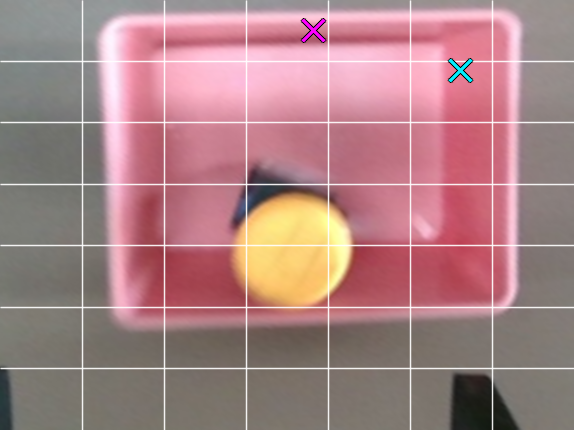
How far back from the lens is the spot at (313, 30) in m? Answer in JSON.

{"value_m": 0.277}

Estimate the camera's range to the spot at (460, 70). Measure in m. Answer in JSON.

{"value_m": 0.305}

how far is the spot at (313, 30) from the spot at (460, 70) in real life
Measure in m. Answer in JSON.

{"value_m": 0.068}

